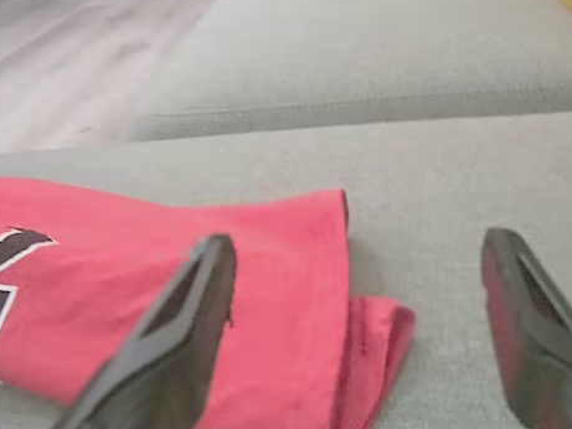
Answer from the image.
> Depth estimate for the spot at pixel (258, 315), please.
9.9 inches
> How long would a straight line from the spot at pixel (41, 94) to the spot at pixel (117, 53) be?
14.3 inches
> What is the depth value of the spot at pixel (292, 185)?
14.9 inches
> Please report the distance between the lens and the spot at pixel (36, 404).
10.1 inches
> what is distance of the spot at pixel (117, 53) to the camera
82.7 inches
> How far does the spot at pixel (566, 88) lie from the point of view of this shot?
23.2 inches
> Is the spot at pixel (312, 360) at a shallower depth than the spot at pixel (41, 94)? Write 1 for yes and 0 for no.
1
